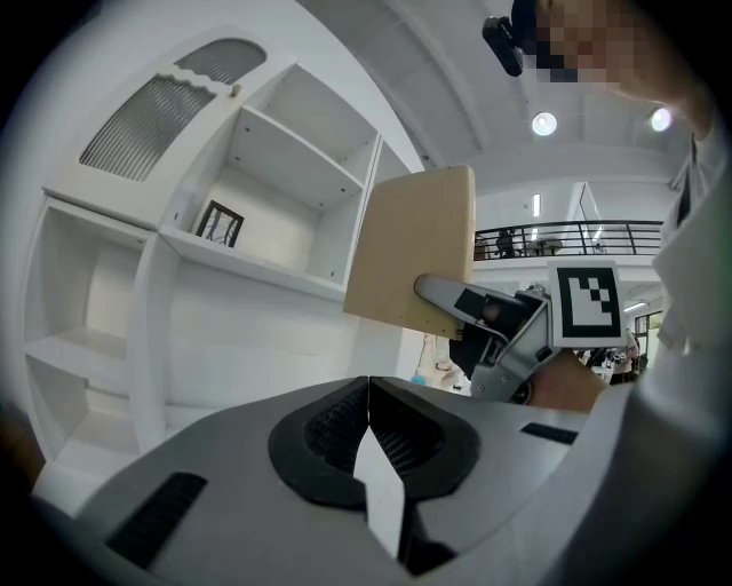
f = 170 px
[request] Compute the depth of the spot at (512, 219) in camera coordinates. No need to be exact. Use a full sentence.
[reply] The estimated depth of the spot at (512, 219) from the camera is 3.56 metres.
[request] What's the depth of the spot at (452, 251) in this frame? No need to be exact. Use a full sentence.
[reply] Looking through the camera, the spot at (452, 251) is about 0.17 metres away.
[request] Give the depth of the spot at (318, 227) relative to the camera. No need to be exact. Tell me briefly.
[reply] The scene depth at the spot at (318, 227) is 0.62 metres.
